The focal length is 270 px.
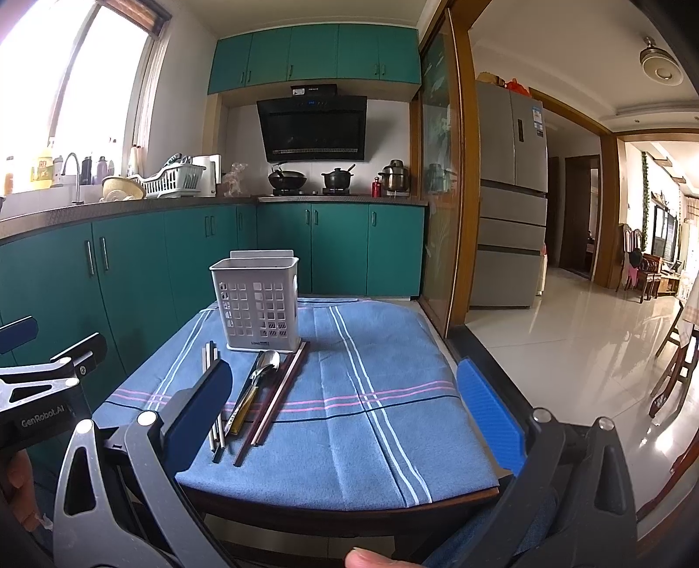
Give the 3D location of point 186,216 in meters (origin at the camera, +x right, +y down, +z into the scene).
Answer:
(-0.695, -0.292, 1.011)

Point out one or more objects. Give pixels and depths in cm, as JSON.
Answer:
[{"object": "spoon", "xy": [261, 372], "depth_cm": 37.1}]

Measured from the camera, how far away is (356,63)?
1.629 m

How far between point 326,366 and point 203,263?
1.045 meters

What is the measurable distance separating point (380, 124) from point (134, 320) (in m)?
2.430

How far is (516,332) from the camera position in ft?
5.197

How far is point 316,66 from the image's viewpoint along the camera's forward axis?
5.360 ft

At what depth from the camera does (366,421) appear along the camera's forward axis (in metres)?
0.306

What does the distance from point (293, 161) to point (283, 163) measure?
9.9 centimetres

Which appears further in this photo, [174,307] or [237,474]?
[174,307]

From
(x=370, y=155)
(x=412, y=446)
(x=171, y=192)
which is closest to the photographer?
(x=412, y=446)

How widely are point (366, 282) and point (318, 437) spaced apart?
1.828 m

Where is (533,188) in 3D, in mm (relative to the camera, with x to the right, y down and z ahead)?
(1495, -751, 1662)

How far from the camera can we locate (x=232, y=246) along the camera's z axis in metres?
1.531

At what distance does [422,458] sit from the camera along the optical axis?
243mm

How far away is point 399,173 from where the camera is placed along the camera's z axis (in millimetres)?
2164

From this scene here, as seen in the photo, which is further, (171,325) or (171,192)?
(171,192)

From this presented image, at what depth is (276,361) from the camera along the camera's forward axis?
41.5cm
